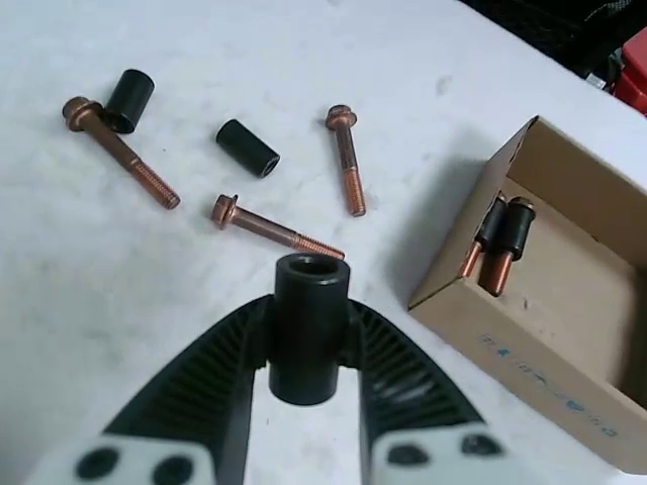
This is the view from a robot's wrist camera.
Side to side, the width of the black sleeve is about 20 millimeters.
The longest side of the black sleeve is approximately 42 millimeters.
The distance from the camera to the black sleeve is 119 millimeters.
